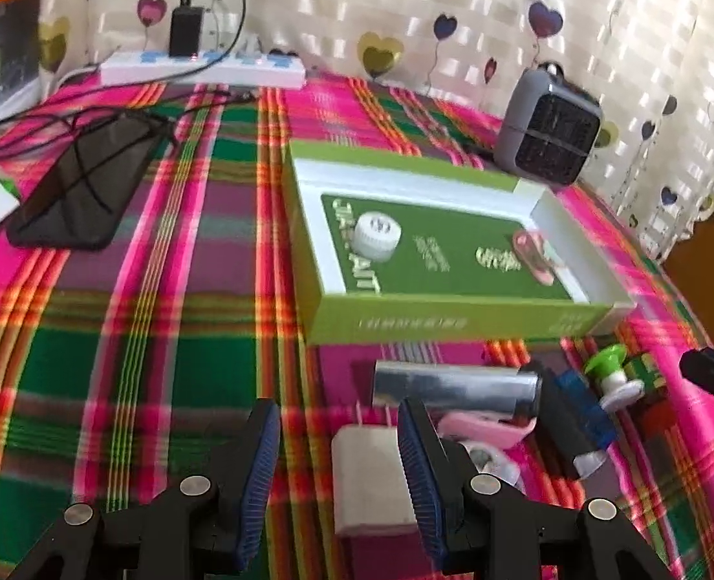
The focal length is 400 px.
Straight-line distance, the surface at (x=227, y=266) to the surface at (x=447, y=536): 17.6 centimeters.
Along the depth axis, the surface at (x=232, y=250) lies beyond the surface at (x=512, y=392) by 5.5 centimeters.
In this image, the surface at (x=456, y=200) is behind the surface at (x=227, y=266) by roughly 11.5 centimeters.
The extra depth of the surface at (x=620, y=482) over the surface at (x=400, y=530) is 4.9 centimeters.
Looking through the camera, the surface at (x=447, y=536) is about 6.6 centimeters away.
